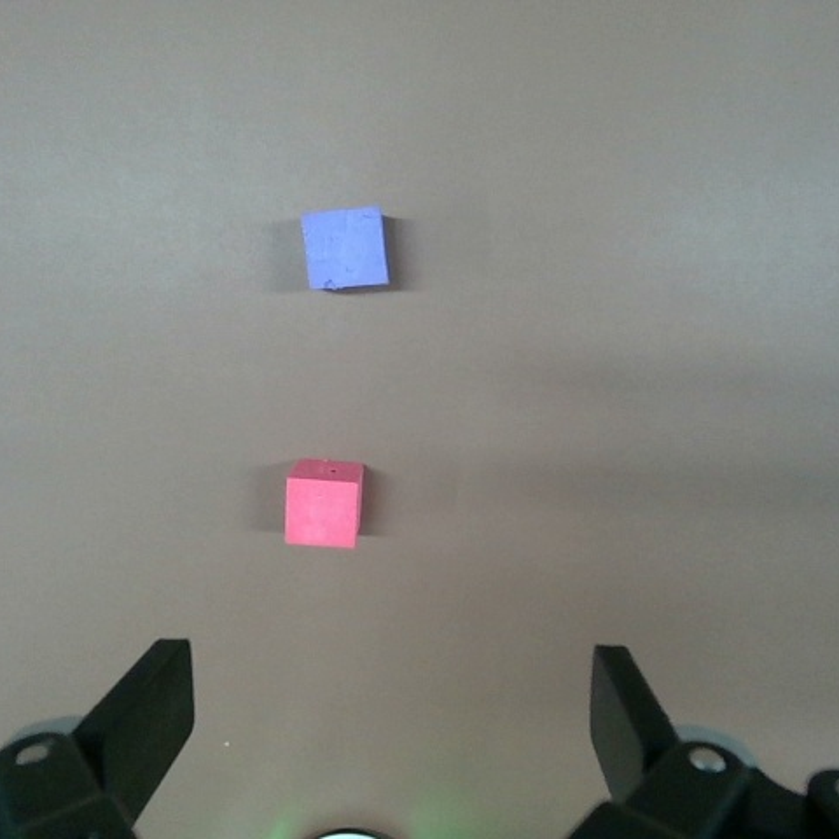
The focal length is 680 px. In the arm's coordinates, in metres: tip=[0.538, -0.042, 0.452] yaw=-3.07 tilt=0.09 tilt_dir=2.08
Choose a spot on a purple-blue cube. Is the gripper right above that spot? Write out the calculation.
Purple-blue cube: at (345, 249)
Going straight down, the gripper lands at: (405, 411)
Error right in the image ≈ -0.044 m
Error up in the image ≈ 0.138 m
Image right, in the arm's axes = (cos(yaw), sin(yaw)) = (cos(-3.07), sin(-3.07)) = (-0.997, -0.072)
Image up, in the arm's axes = (-sin(yaw), cos(yaw)) = (0.072, -0.997)
Move = error right × image right + error up × image up = -0.044 × (-0.997, -0.072) + 0.138 × (0.072, -0.997) = (0.054, -0.134) m
Goal = tip + move = (0.538, -0.042) + (0.054, -0.134) = (0.592, -0.176) m
Distance to move = √(0.054² + (-0.134)²) = 0.144 m
Lined up (within 0.02 m)? 0.144 ≥ 0.02, so no
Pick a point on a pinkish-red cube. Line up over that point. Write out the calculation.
Pinkish-red cube: at (324, 506)
Going straight down, the gripper lands at: (405, 411)
Error right in the image ≈ -0.069 m
Error up in the image ≈ -0.071 m
Image right, in the arm's axes = (cos(yaw), sin(yaw)) = (cos(-3.07), sin(-3.07)) = (-0.997, -0.072)
Image up, in the arm's axes = (-sin(yaw), cos(yaw)) = (0.072, -0.997)
Move = error right × image right + error up × image up = -0.069 × (-0.997, -0.072) + (-0.071) × (0.072, -0.997) = (0.064, 0.076) m
Goal = tip + move = (0.538, -0.042) + (0.064, 0.076) = (0.602, 0.034) m
Distance to move = √(0.064² + 0.076²) = 0.099 m
Already lined up (within 0.02 m)? 0.099 ≥ 0.02, so no
